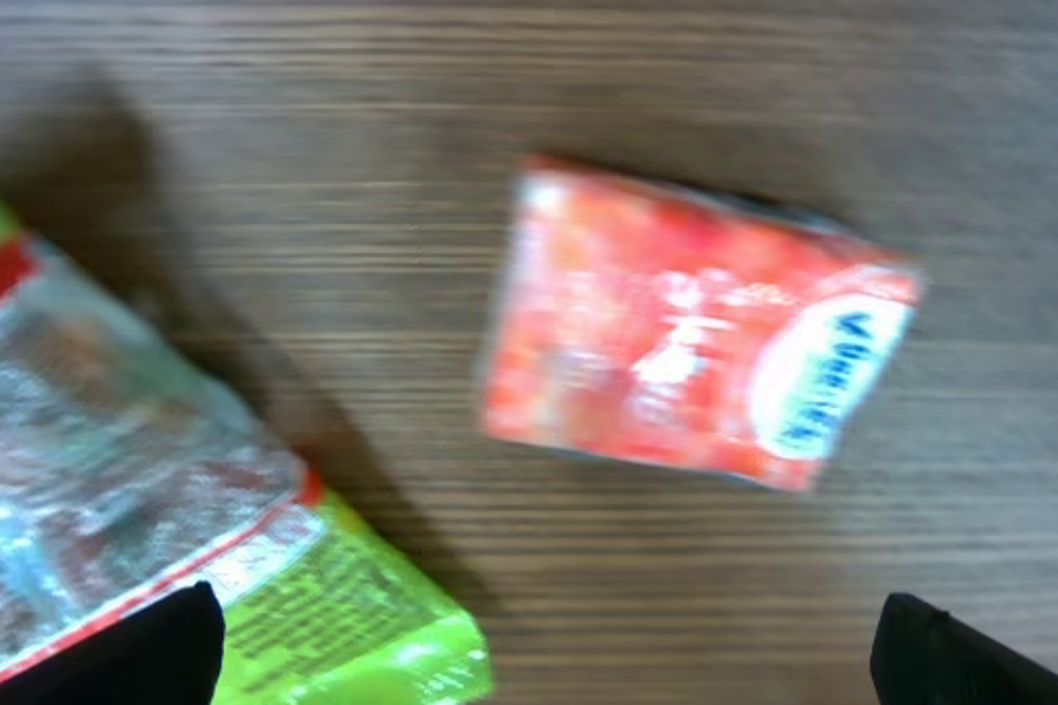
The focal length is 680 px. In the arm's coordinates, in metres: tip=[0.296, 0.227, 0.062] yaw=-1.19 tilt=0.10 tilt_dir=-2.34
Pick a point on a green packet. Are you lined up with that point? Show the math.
Green packet: at (97, 488)
Where the gripper would land: (539, 442)
Error right in the picture ≈ -0.092 m
Error up in the picture ≈ -0.013 m
Picture right, in the arm's axes = (cos(yaw), sin(yaw)) = (cos(-1.19), sin(-1.19)) = (0.372, -0.928)
Picture up, in the arm's axes = (-sin(yaw), cos(yaw)) = (0.928, 0.372)
Move = error right * picture right + error up * picture up = -0.092 * (0.372, -0.928) + (-0.013) * (0.928, 0.372) = (-0.046, 0.081) m
Target = tip + move = (0.296, 0.227) + (-0.046, 0.081) = (0.250, 0.308) m
Length of the move = sqrt((-0.046)^2 + 0.081^2) = 0.093 m
Lined up (within 0.02 m)? 0.093 >= 0.02, so no
